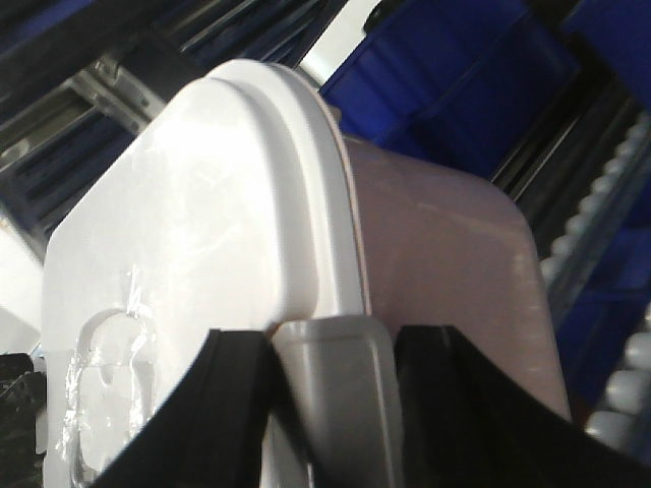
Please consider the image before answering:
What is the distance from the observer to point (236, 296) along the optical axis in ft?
0.422

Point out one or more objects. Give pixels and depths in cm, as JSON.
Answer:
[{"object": "grey clip", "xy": [341, 406], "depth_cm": 9.9}]

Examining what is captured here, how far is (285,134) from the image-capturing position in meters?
0.135

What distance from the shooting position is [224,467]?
0.221 feet

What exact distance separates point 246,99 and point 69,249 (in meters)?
0.134

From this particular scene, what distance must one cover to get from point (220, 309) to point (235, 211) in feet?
0.087

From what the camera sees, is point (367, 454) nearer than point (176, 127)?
Yes

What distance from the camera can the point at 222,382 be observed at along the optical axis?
88mm

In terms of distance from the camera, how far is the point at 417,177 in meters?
0.187

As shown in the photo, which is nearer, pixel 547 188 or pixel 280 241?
pixel 280 241

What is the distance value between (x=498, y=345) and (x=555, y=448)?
0.397 ft

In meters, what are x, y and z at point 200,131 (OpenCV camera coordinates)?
(-0.038, -0.029, 0.153)

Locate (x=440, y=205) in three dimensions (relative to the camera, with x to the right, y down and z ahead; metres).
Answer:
(0.042, -0.008, 0.182)

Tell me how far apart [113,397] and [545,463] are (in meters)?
0.158

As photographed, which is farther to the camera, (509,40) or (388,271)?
(509,40)

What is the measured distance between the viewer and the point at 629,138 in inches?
25.88

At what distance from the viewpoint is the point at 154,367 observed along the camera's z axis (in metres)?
0.166

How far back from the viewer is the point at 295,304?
11.4 cm
